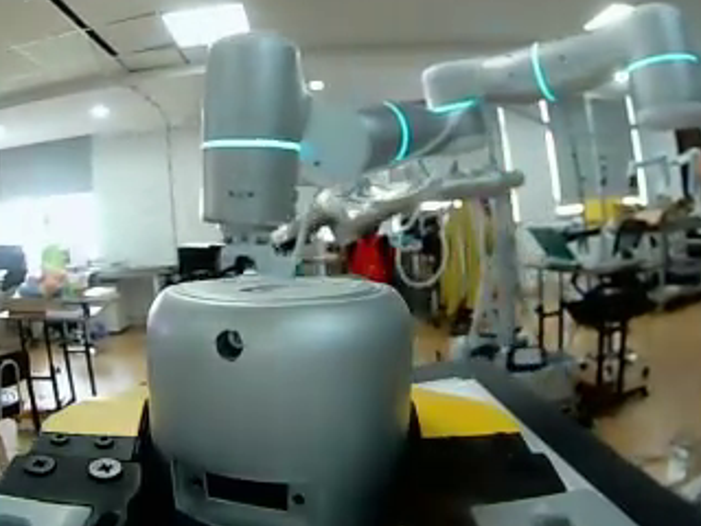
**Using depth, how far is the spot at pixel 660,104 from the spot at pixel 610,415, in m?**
1.941 m

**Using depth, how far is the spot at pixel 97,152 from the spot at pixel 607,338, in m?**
5.043 m

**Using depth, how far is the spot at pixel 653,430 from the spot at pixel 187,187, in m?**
4.598 m

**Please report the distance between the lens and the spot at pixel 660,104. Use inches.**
20.8 in

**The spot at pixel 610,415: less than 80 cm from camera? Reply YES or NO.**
NO

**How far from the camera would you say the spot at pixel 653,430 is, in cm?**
169.2 cm

